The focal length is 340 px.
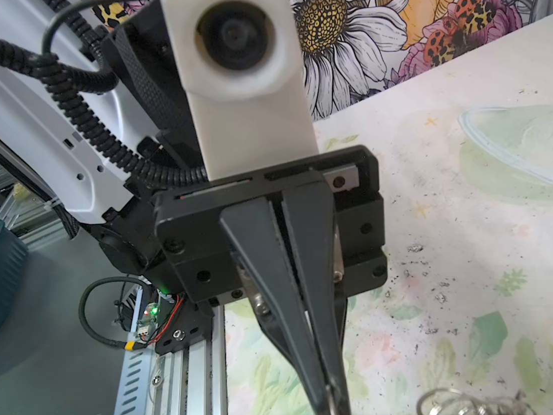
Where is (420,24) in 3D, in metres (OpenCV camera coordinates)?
(0.275, -0.321, 0.644)

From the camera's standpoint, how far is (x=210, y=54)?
10.9 cm

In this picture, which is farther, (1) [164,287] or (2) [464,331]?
(1) [164,287]

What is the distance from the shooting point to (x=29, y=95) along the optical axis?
328 mm

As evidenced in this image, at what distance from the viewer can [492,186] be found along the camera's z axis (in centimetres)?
37.8

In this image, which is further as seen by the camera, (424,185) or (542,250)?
(424,185)

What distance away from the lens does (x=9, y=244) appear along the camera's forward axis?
705 millimetres

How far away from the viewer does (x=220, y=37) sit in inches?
4.18

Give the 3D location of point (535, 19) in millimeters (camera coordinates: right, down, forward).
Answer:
(530, -362, 653)

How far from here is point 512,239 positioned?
1.046 ft

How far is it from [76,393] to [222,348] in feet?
0.64

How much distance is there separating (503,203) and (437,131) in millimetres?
176

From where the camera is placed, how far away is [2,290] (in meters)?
0.64

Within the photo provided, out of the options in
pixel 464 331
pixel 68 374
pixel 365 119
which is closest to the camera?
pixel 464 331

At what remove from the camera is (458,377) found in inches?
9.93

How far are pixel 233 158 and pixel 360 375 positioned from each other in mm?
239

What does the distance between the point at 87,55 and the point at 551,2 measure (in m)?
0.81

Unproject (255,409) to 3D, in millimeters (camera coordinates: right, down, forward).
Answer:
(-20, 185, 318)

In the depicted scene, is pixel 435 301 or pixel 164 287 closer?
pixel 435 301

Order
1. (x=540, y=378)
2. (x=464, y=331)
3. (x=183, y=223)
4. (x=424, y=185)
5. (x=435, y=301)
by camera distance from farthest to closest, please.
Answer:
(x=424, y=185), (x=435, y=301), (x=464, y=331), (x=540, y=378), (x=183, y=223)

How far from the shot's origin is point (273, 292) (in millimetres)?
115

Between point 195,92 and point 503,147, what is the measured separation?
17.54 inches

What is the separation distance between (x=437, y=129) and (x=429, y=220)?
0.18 meters
